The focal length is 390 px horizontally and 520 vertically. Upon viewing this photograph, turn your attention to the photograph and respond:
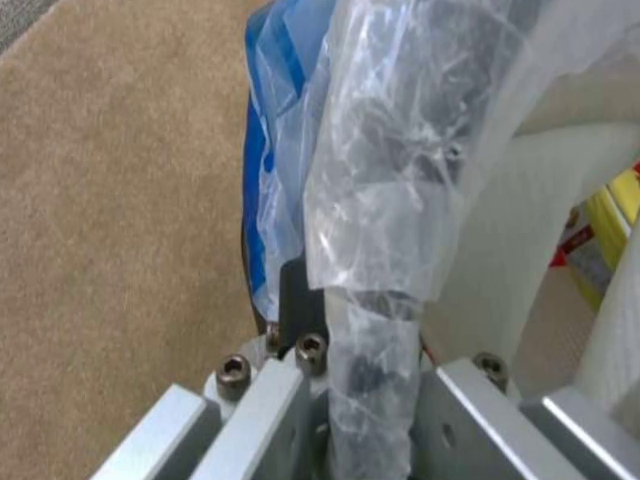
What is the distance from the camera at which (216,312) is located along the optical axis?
48.2 cm

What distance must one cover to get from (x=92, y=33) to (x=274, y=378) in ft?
1.913

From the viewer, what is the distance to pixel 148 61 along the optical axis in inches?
21.67

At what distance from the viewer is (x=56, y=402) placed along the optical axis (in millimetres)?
367

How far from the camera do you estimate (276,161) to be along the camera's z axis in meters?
0.153

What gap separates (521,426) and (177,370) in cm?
42.1

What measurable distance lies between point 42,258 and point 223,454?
439 millimetres

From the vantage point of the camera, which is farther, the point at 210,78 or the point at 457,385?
the point at 210,78

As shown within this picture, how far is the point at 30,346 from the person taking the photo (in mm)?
371

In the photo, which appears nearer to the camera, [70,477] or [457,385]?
[457,385]

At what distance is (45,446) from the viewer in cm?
35.1

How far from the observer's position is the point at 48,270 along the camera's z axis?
1.313ft

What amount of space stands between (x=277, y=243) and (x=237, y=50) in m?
0.558

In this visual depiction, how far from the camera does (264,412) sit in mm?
78

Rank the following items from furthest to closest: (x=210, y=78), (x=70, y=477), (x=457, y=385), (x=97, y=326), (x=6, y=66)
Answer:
1. (x=210, y=78)
2. (x=6, y=66)
3. (x=97, y=326)
4. (x=70, y=477)
5. (x=457, y=385)

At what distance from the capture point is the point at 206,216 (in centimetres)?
51.8

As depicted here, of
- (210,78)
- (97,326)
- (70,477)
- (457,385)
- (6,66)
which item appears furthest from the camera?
(210,78)

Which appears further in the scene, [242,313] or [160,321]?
[242,313]

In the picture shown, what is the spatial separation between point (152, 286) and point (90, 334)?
0.077 metres

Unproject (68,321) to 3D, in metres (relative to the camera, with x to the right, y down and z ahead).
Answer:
(-0.269, 0.065, 0.394)

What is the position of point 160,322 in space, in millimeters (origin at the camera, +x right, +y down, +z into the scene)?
(-188, 72, 443)

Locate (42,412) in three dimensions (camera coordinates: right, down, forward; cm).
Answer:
(-27.3, 12.7, 35.8)

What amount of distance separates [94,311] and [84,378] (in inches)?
2.16
